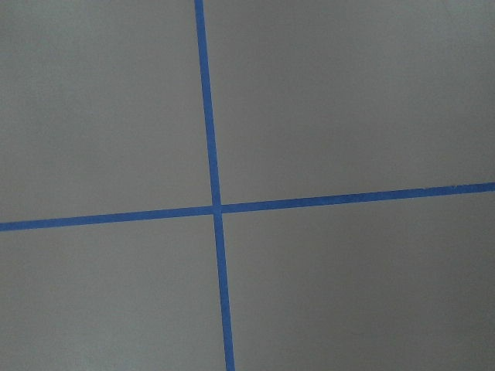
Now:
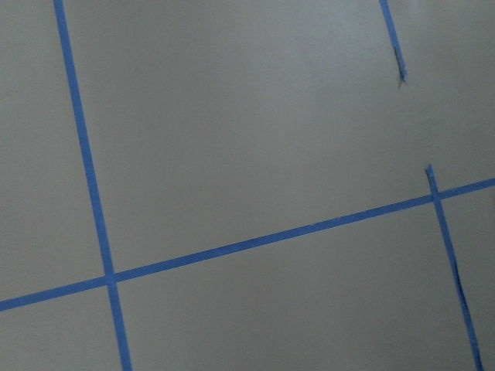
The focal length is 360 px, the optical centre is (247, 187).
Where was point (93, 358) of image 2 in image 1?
[194, 277]
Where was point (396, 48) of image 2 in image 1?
out of view
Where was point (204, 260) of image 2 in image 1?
[306, 207]
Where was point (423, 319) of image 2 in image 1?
out of view
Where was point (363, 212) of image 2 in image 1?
[485, 184]
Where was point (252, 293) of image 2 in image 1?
[349, 247]
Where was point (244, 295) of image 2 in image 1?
[341, 247]
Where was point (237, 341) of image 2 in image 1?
[328, 289]
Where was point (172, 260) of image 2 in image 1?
[276, 202]
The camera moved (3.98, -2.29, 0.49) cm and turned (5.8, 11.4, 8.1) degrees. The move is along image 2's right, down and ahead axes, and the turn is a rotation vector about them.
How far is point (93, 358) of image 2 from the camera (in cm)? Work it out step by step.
In image 1: (194, 277)
Lens distortion: small
Without the rotation = (194, 277) rotated by (-5.8, -11.4, -8.1) degrees = (132, 335)
Parallax in x = 132 - 93 = 39 px
Pixels from centre = 132 - 247 = -115 px
Depth = (focal length × move right - pixels from centre × move ahead) / parallax = (360 × 3.98 - (-115) × 0.49) / 39 = (1432.8 - (-56.35)) / 39 = 1489.15 / 39 = 38.2 cm
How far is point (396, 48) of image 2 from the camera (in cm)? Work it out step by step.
In image 1: out of view, so can't triangulate
Depth ≈ 47.0 cm
